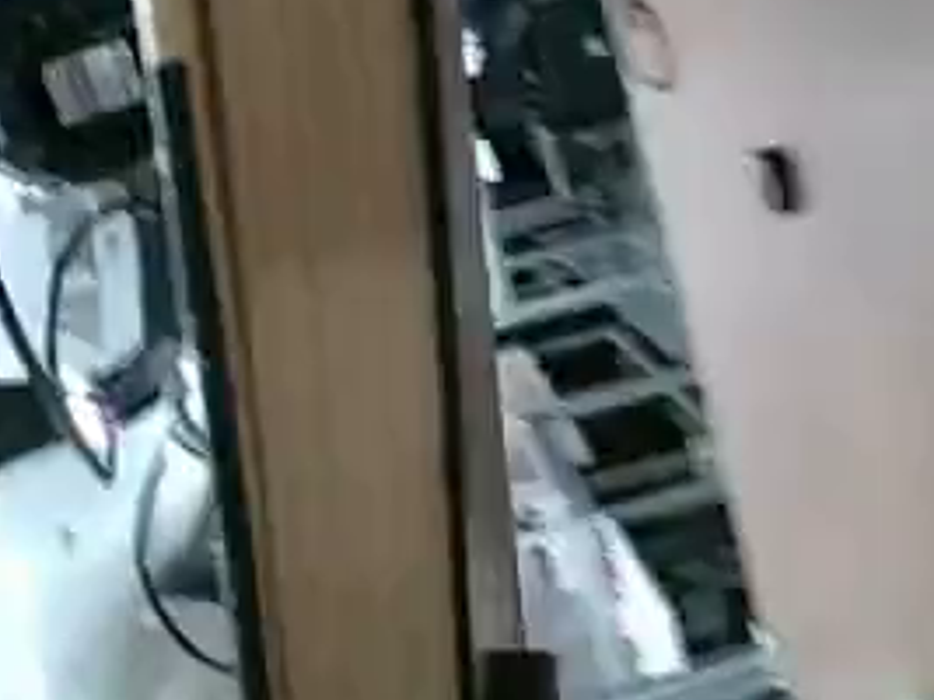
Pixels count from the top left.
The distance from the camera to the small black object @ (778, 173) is 109 cm.
